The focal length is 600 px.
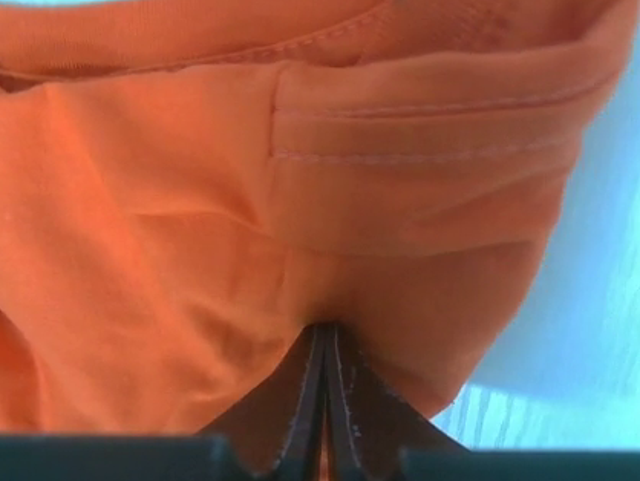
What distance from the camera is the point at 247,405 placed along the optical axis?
91mm

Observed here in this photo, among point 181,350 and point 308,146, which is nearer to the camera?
point 308,146

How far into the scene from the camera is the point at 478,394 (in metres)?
0.142

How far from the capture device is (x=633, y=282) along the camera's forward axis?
120mm

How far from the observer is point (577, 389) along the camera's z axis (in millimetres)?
132

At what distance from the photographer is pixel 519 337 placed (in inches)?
5.22

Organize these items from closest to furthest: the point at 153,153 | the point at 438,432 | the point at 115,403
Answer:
the point at 438,432, the point at 153,153, the point at 115,403

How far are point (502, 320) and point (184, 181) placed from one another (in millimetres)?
77

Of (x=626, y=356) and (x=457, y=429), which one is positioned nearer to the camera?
(x=626, y=356)

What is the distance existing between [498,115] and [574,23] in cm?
2.0

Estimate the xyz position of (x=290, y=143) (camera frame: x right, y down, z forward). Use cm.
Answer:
(-0.6, -1.9, 12.2)

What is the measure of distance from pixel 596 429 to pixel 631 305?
3.2 centimetres

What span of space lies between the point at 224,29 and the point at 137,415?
110mm

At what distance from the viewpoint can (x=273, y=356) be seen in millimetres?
146

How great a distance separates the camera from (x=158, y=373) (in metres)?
0.165

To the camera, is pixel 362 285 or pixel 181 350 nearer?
pixel 362 285

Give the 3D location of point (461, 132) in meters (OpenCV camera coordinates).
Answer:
(0.026, -0.020, 0.110)

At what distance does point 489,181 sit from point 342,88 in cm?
3.3

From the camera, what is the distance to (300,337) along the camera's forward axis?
0.429ft

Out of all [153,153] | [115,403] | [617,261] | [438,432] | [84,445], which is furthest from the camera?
[115,403]

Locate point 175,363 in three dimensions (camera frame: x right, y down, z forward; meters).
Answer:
(-0.040, 0.034, 0.162)

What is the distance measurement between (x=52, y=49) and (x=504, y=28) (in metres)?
0.110

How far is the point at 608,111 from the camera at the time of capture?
0.111 meters
